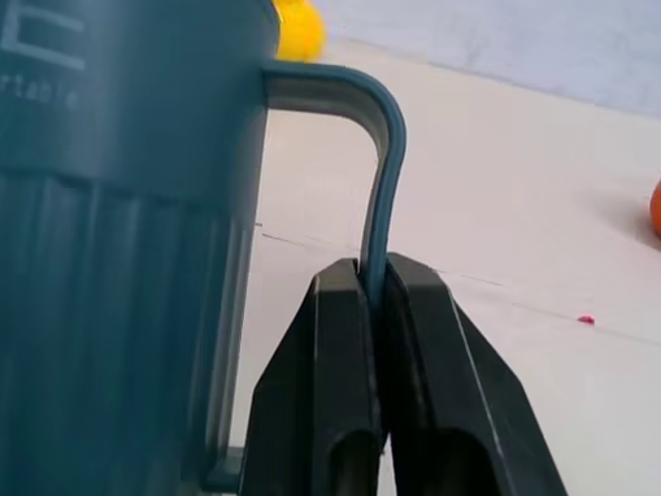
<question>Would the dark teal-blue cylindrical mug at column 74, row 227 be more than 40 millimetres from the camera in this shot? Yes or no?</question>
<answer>yes</answer>
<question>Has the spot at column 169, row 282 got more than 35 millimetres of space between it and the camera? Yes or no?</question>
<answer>yes</answer>
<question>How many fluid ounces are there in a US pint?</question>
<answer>There are 16 US fluid ounces in a US pint.</answer>
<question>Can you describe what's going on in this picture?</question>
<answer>A black gripper is closed around the handle of a dark teal mug with a ribbed lower part, above a pale surface with a bit of something yellow and something orange at the edges of the view.</answer>
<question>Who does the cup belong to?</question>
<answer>The photo doesn't show who owns it, so I can't tell.</answer>
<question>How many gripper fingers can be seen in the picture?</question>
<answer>Two gripper fingers can be seen.</answer>
